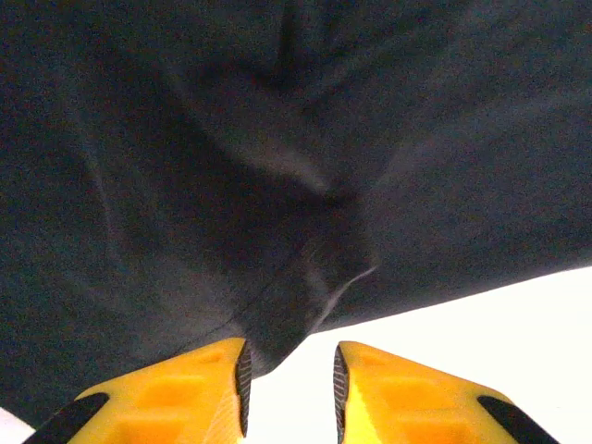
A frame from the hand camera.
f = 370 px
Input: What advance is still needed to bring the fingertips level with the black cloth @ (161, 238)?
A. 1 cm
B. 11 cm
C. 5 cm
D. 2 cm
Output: C.
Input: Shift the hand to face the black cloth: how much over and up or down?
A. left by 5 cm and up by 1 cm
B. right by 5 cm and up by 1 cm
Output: A.
